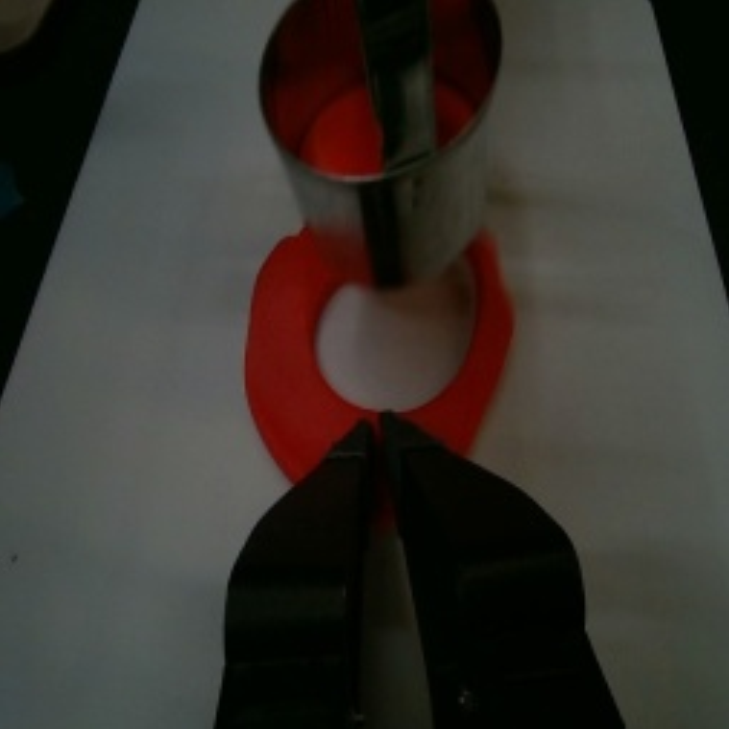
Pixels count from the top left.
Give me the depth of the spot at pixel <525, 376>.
15.6 cm.

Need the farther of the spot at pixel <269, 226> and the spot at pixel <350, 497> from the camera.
The spot at pixel <269, 226>.

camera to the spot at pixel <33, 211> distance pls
19.3 cm.

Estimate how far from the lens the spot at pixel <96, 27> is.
23.1 cm.

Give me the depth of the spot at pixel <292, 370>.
15.6 cm.

